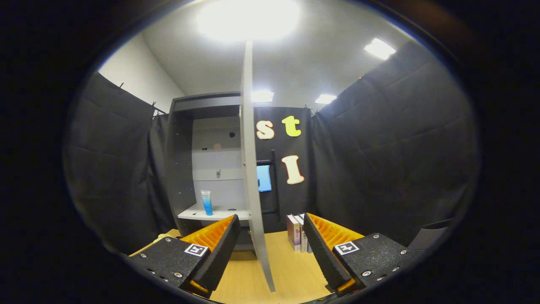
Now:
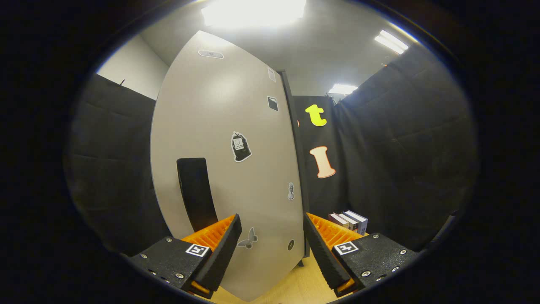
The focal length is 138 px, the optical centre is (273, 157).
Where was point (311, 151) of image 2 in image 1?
[283, 159]
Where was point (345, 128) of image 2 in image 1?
[318, 138]
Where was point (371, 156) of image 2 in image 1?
[338, 165]
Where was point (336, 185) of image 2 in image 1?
[305, 191]
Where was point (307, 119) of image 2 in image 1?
[282, 130]
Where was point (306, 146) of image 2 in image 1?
[279, 154]
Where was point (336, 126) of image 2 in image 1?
[310, 136]
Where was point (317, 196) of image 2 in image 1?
[286, 200]
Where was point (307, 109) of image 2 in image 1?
[283, 120]
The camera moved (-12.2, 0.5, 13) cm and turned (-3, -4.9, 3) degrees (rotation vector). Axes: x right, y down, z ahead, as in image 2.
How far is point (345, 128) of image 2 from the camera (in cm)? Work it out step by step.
Match in image 1: (318, 138)
Lens distortion: too large to triangulate
Estimated depth ≈ 111.9 cm
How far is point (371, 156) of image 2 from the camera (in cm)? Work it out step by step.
Match in image 1: (338, 165)
Lens distortion: too large to triangulate
Estimated depth ≈ 83.6 cm
